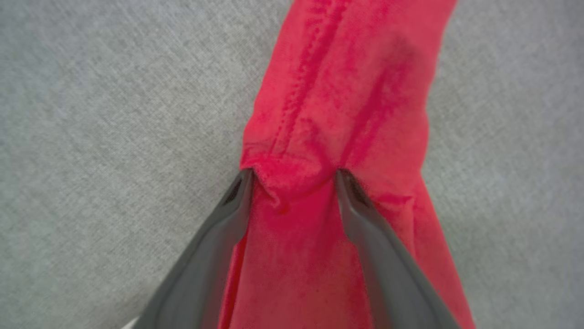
- What's the distance from my viewpoint to the surface at x=519, y=229 in centimetres?
- 10.8 cm
- hey which is further back, the surface at x=529, y=82 or the surface at x=488, y=299
- the surface at x=488, y=299
- what is distance of the surface at x=463, y=201 to the camera
Use centimetres.
- 9.9 cm
- Find the distance between the surface at x=529, y=82 and the surface at x=526, y=149. Use centimetres.
- 3.0 cm
- So how far away from us is the surface at x=46, y=240 in this picture in centimetres?
- 8.7 cm
- How far away from the viewer does the surface at x=457, y=69 sit in centimetres?
- 8.6 cm
- what depth is the surface at x=526, y=149 at
Use centimetres.
- 9.9 cm
- Based on this photo, what's the distance between the surface at x=519, y=229 and the surface at x=457, y=69 in centimetres?
- 9.0 cm
